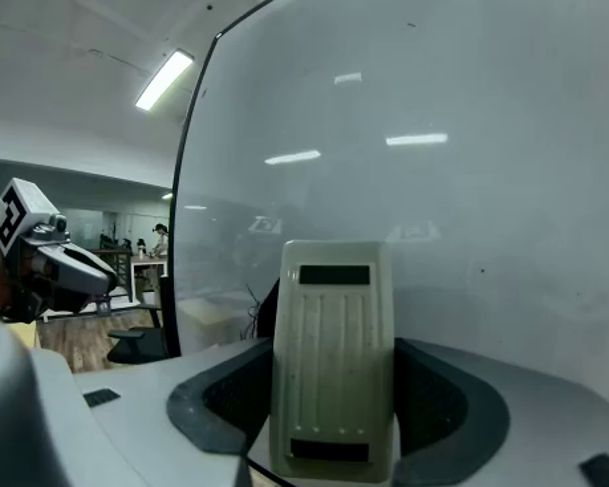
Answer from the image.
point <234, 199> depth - 0.26 metres
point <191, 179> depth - 0.32 metres
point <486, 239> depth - 0.11 metres
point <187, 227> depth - 0.32 metres
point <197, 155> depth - 0.32 metres
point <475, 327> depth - 0.11 metres
